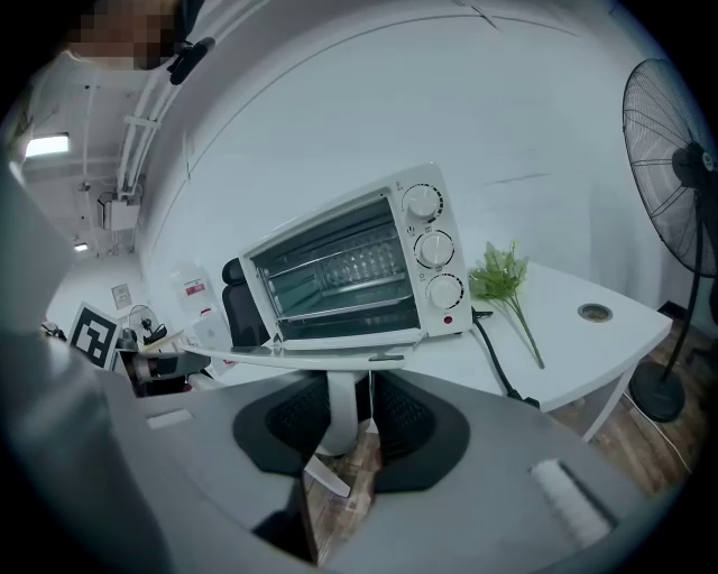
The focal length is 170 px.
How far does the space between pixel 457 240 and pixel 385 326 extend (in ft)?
0.595

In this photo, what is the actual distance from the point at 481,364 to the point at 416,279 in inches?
5.75

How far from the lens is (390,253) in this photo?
0.475 metres

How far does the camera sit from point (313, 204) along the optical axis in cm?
73.9

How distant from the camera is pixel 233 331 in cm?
87.5

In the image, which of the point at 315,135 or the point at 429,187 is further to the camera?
the point at 315,135

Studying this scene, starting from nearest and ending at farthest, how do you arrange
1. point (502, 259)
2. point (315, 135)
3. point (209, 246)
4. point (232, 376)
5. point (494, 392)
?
point (494, 392) < point (502, 259) < point (232, 376) < point (315, 135) < point (209, 246)

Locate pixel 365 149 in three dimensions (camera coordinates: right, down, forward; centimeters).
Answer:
(3.5, -56.2, 60.4)

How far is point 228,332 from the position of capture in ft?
4.042

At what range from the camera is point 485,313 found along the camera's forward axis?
0.265 metres

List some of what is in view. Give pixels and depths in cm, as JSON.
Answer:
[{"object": "toaster oven", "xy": [347, 269], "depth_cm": 53.0}]

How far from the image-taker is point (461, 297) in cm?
21.4

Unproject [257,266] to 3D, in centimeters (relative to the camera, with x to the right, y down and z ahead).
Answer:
(-22.6, -3.8, 35.2)

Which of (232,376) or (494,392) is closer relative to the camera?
(494,392)

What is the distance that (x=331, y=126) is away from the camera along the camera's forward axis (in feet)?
1.994

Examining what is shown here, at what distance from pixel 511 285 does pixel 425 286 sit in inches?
8.70

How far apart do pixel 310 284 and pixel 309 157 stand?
63.0 cm

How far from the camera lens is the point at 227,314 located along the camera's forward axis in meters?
0.901
